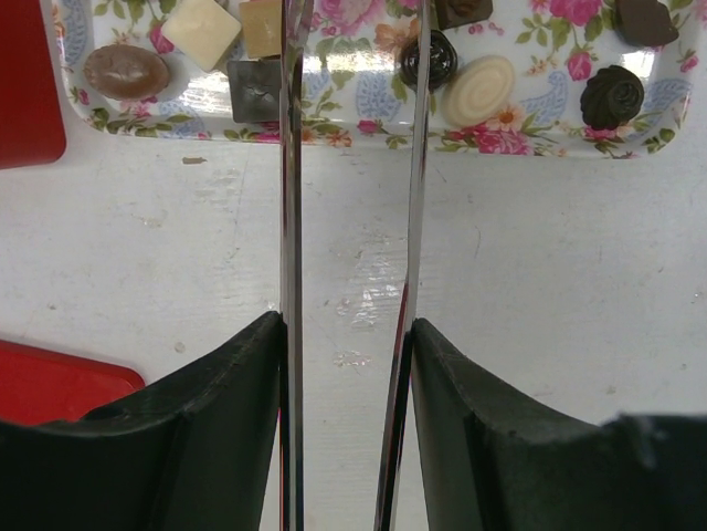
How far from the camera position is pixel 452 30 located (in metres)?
0.227

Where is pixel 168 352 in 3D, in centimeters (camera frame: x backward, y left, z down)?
(-28.6, 11.0, 5.2)

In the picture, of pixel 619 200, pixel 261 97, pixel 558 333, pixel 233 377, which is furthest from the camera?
pixel 558 333

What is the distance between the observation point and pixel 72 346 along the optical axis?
0.944 feet

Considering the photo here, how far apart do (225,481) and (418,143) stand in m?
0.190

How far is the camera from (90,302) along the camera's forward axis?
0.916ft

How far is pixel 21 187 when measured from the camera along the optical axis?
0.857 feet

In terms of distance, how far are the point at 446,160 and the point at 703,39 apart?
12.5cm

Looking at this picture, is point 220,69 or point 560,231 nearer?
point 220,69

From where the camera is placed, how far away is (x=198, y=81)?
239 millimetres

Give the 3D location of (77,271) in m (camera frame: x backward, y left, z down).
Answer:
(-0.274, 0.157, 0.004)

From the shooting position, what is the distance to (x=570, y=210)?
0.253 meters

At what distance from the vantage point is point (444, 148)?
0.231 meters

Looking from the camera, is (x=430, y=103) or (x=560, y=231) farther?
(x=560, y=231)

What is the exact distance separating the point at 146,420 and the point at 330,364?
221 millimetres

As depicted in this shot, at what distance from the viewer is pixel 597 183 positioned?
9.79 inches

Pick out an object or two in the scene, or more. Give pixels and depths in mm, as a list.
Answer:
- dark square [253,89]: 223 mm
- cream square [201,30]: 216 mm
- flower-print tray [549,144]: 233 mm

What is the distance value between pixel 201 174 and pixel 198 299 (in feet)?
0.234
